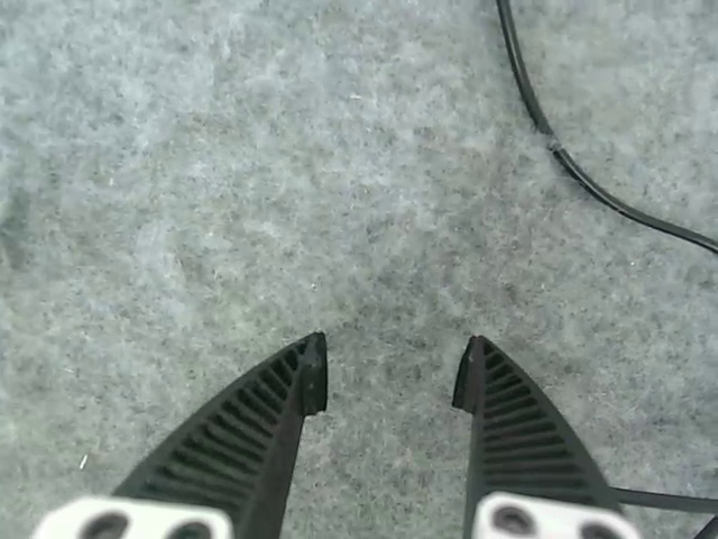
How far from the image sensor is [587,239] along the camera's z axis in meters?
0.161

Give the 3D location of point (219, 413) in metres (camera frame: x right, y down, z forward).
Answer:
(-0.026, 0.029, 0.099)

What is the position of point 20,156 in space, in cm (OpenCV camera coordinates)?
(-10.1, -3.3, 15.5)

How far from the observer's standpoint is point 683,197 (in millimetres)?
164

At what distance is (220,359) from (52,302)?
5.2cm

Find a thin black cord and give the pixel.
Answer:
(561, 157)

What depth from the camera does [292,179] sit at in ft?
0.517

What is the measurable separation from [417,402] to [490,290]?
0.041 meters

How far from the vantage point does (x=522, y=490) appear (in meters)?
0.082

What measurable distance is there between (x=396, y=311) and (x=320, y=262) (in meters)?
0.028

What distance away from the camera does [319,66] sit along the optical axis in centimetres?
16.2

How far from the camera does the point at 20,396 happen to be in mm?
148

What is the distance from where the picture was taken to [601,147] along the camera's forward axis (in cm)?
16.4

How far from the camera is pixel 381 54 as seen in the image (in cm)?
16.3

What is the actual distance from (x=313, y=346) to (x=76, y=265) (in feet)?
0.263
